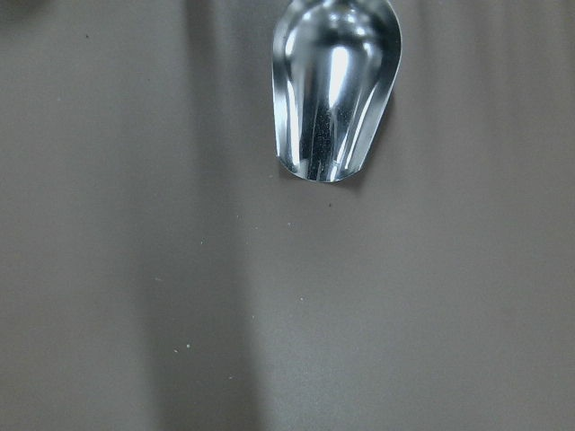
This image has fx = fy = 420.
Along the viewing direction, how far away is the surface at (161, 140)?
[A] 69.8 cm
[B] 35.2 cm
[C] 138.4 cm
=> B
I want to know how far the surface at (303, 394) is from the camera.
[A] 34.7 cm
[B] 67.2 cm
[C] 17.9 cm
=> A
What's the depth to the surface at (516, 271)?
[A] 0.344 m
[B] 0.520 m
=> A
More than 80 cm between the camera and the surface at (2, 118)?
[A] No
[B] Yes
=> A
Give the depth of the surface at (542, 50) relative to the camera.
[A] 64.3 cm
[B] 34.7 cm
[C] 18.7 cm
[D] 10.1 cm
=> B
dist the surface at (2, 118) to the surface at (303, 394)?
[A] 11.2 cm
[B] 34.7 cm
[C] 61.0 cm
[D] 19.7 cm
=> B
